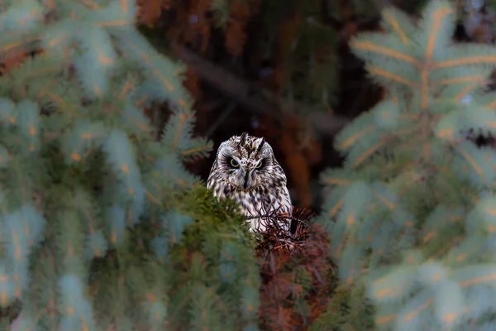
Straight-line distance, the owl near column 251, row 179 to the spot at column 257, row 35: 0.3 meters.
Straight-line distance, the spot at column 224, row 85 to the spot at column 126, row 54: 1.0 meters.
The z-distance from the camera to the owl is 1.9 meters.
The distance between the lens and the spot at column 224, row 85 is 2.2 meters.
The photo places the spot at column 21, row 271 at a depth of 1.2 meters.
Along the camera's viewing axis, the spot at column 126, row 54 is 1.2 meters out.
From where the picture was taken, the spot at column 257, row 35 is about 2.1 meters away.
